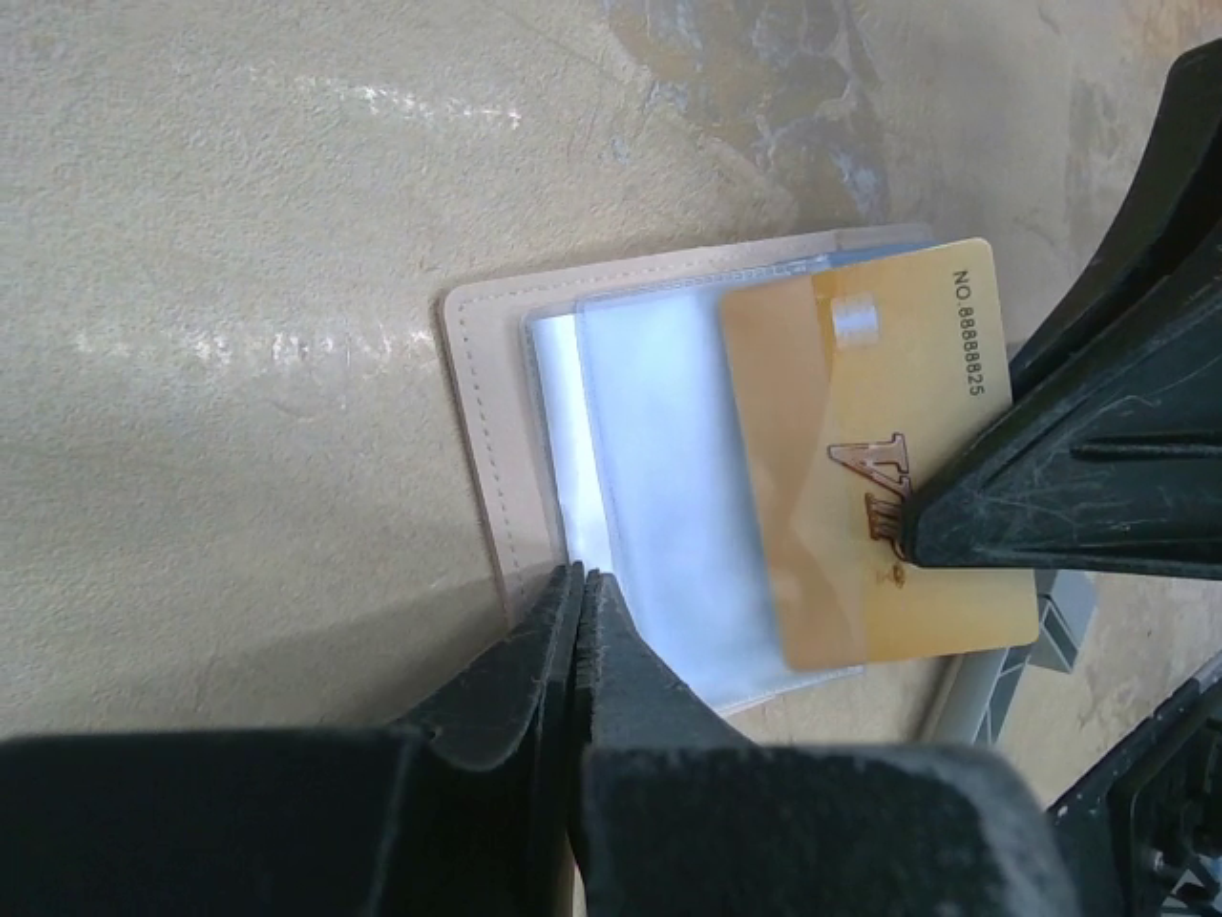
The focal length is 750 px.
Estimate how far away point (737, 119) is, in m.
0.180
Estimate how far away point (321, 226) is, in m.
0.122
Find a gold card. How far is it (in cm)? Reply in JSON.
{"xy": [867, 367], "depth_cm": 14.7}
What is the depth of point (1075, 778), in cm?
32.2
